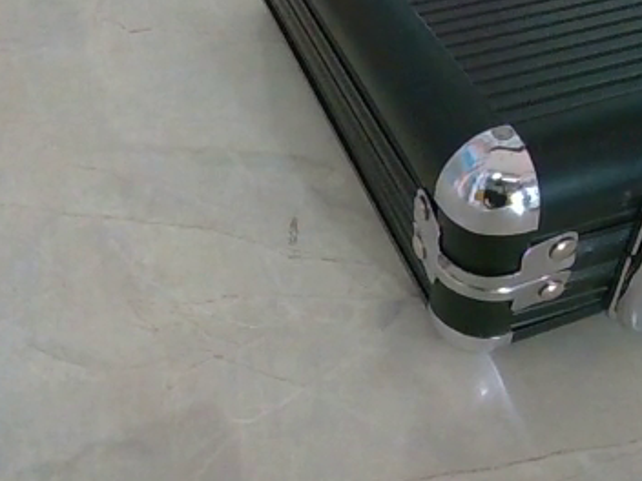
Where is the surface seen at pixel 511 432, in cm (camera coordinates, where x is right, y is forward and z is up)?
(4.4, 16.5, -4.5)

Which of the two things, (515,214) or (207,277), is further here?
(207,277)

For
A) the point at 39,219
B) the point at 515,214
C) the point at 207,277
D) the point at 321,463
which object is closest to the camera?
the point at 515,214

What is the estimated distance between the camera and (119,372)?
18.5cm

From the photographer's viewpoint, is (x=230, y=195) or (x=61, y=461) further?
(x=230, y=195)

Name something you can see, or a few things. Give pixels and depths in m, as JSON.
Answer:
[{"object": "black case", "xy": [637, 10], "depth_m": 0.165}]

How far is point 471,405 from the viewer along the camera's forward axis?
17.1 centimetres

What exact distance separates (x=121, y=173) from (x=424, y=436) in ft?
0.439

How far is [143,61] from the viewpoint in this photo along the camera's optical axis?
28.3cm

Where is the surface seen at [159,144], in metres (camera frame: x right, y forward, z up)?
(-0.055, 0.247, 0.033)

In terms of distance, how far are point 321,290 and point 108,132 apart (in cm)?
10.7

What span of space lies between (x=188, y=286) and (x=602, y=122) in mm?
118

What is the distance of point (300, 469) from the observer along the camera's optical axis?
16.3 centimetres

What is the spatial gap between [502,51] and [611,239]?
47 millimetres

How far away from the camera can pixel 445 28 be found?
16.6 centimetres

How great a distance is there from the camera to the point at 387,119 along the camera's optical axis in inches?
6.54

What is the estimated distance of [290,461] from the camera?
16.5cm

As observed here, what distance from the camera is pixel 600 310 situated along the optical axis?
17.2 centimetres
